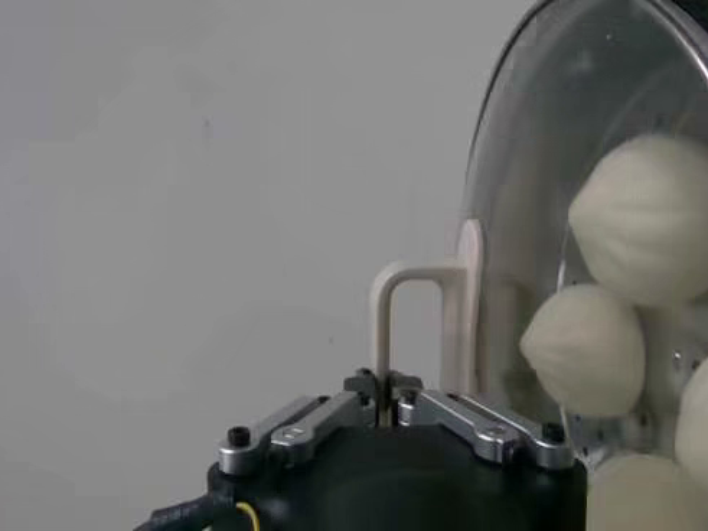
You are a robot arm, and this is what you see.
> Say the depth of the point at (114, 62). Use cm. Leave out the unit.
49.7
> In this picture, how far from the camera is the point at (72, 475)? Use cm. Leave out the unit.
52.1
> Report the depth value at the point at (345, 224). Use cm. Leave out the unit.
50.8
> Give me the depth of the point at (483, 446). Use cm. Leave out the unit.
15.4
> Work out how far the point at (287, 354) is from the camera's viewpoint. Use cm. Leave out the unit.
51.5
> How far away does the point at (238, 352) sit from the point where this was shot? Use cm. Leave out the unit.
51.4
